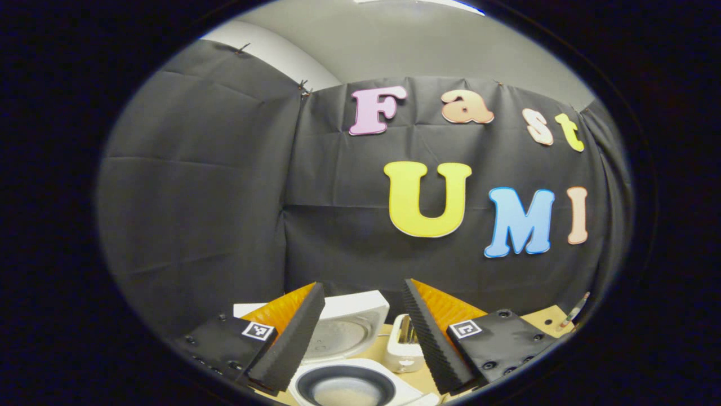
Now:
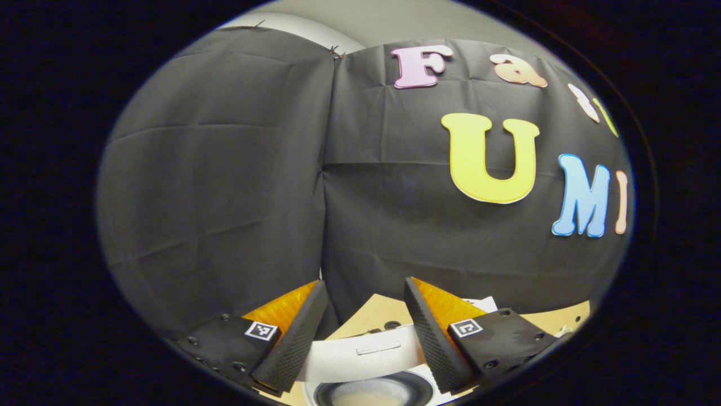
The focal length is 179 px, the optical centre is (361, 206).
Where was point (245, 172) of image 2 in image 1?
[219, 209]
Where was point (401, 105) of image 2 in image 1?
[352, 153]
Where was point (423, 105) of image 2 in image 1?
[371, 153]
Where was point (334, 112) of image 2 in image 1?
[295, 155]
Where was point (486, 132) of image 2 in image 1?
[422, 177]
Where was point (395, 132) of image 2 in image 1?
[345, 178]
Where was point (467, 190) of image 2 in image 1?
[403, 228]
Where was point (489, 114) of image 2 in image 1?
[426, 159]
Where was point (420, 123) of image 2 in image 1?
[366, 170]
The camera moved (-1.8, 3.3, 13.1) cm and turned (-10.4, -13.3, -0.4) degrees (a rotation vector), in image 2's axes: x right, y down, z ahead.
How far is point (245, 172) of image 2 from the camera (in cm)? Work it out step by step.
Match in image 1: (219, 209)
Lens distortion: too large to triangulate
Estimated depth ~ 51.1 cm
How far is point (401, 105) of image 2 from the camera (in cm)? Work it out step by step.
Match in image 1: (352, 153)
Lens distortion: too large to triangulate
Estimated depth ~ 58.7 cm
